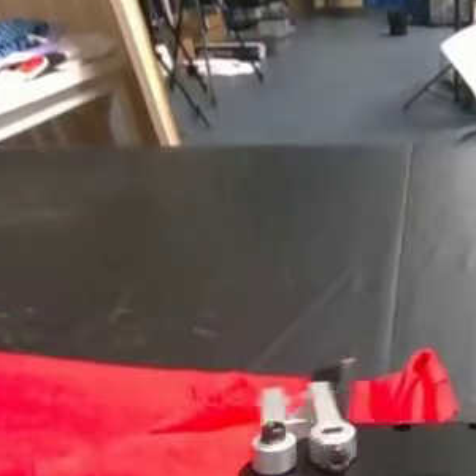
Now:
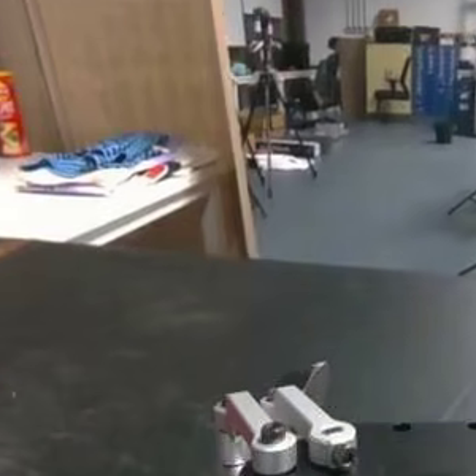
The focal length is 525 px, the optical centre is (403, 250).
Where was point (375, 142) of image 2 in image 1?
[324, 38]
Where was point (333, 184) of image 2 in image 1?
[281, 86]
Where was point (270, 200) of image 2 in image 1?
[214, 109]
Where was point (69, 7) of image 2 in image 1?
out of view
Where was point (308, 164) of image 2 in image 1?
[253, 67]
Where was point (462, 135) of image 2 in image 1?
[417, 25]
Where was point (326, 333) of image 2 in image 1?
[197, 220]
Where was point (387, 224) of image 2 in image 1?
[340, 124]
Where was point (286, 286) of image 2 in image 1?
[161, 173]
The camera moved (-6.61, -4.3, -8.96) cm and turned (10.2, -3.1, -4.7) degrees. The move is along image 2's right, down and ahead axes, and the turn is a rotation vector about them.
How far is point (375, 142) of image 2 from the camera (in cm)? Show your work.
Match in image 1: (324, 38)
Lens distortion: small
Corrected for the turn = (324, 38) rotated by (-10.2, 3.1, 4.7) degrees = (369, 137)
Shift in x = 369 − 375 = -6 px, too small to triangulate
Depth ≈ 593.0 cm
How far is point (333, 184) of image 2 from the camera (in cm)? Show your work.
Match in image 1: (281, 86)
Lens distortion: small
Corrected for the turn = (281, 86) rotated by (-10.2, 3.1, 4.7) degrees = (324, 177)
Shift in x = 324 − 333 = -9 px, too small to triangulate
Depth ≈ 424.2 cm
